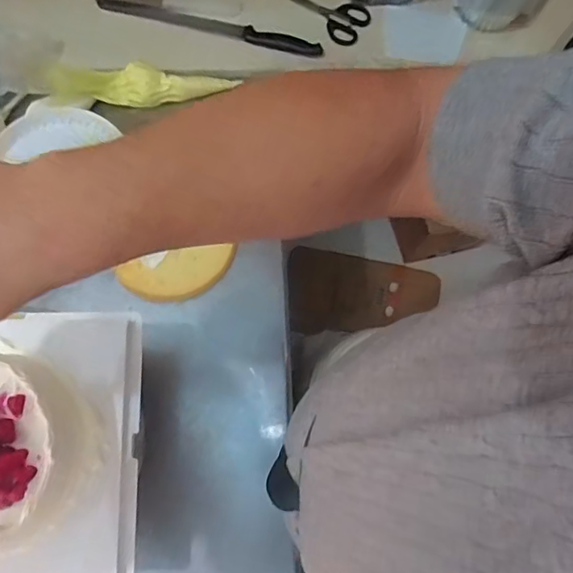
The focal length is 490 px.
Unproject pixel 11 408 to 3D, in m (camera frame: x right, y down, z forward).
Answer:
(-0.260, 0.115, 0.443)

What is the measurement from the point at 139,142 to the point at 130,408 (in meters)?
0.36

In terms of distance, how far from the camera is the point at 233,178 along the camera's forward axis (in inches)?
9.29

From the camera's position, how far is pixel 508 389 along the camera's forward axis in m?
0.23

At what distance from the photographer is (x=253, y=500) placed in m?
0.62

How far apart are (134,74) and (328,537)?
68.5cm

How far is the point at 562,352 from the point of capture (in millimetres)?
215

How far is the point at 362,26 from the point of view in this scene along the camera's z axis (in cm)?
82.3

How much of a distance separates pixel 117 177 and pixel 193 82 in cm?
59.9

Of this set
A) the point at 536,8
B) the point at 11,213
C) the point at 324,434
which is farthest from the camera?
the point at 536,8

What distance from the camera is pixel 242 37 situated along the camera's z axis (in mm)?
793

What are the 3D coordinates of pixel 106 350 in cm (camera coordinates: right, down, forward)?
(-25.9, 9.3, 68.7)

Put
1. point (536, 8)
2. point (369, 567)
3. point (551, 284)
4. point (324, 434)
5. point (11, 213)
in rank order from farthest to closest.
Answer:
point (536, 8) > point (324, 434) > point (369, 567) > point (551, 284) > point (11, 213)

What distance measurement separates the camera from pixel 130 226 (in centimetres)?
22.1

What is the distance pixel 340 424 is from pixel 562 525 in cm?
18.7

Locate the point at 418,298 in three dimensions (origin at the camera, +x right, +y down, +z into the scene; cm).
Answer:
(39.7, 4.1, 152.4)

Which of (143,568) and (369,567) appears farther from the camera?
(143,568)

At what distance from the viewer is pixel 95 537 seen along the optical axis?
46.8 cm

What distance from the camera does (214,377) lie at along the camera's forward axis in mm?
671

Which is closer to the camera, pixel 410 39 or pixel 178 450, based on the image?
pixel 178 450

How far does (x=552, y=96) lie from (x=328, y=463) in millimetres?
261

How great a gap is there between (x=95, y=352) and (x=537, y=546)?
604 mm
